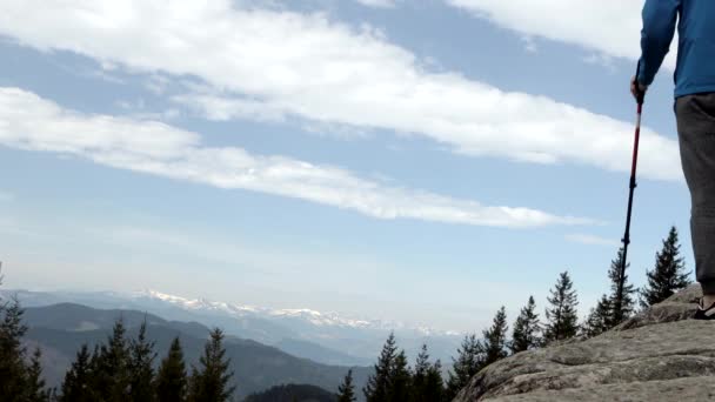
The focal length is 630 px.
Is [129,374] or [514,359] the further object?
[129,374]

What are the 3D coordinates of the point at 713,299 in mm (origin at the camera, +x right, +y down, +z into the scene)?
(3221, 889, 5730)

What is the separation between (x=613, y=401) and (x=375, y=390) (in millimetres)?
77426

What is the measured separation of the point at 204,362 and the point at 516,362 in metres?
49.3

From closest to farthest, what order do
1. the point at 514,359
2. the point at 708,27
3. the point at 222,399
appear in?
the point at 708,27 → the point at 514,359 → the point at 222,399

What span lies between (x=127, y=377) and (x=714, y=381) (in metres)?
55.8

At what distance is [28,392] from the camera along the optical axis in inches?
2125

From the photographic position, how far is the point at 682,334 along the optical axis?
6.32m

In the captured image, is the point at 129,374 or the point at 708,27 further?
the point at 129,374

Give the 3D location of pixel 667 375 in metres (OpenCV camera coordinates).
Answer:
(2.32, 1.31, 4.75)

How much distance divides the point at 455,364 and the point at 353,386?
494 inches

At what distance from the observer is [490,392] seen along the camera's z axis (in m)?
5.63

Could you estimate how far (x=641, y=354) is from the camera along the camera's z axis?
570cm

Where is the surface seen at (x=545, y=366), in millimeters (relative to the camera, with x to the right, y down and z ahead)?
(1728, 1523, 5832)

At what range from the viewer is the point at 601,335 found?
7902 mm

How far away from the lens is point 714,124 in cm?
511

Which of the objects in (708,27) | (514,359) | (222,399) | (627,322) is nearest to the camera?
(708,27)

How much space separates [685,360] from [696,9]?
2.94 meters

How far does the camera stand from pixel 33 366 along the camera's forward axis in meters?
66.3

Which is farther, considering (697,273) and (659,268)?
(659,268)

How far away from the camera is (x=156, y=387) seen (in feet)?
180

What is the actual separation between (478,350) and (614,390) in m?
76.4

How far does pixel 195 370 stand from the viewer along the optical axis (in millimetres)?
52688
